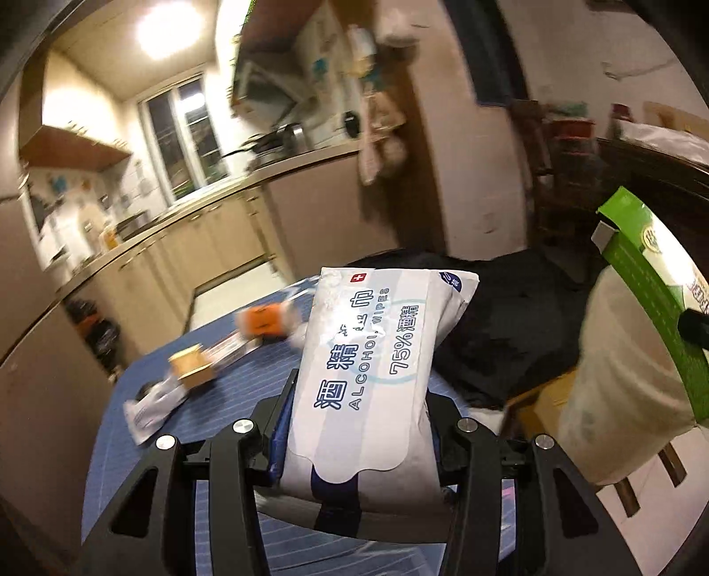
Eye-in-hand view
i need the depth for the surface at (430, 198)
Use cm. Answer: around 97.6 centimetres
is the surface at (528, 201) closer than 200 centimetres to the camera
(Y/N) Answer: Y
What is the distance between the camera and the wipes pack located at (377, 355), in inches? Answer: around 3.8 inches
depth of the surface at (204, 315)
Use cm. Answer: around 192.9 centimetres
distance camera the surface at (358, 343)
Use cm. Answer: around 10.2 centimetres
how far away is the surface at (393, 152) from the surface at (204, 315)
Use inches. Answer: around 71.8 inches
